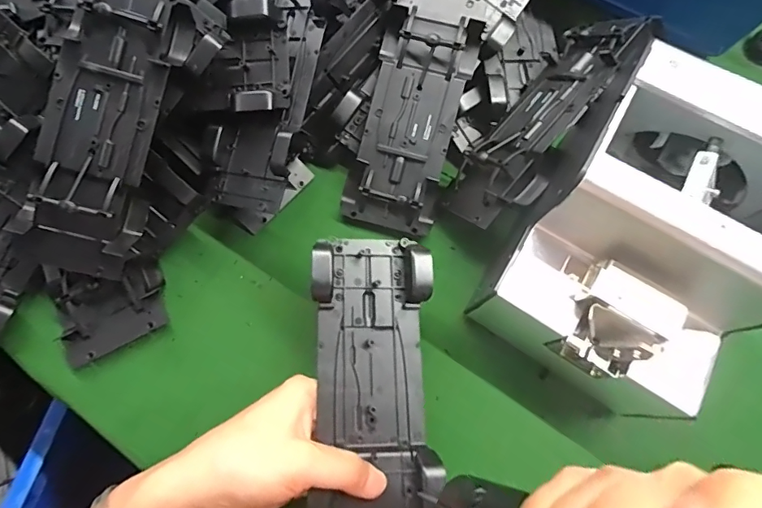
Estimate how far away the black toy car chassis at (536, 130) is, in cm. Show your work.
Edge pixels: (635, 18), (464, 220)
True span ~ 20.2 cm
Apparent span = sqrt((635 - 464)**2 + (220 - 18)**2) = 265 px
Focal length ~ 460 px
Depth = focal length * true span / apparent span = 460 * 20.2 / 265 = 35.1 cm
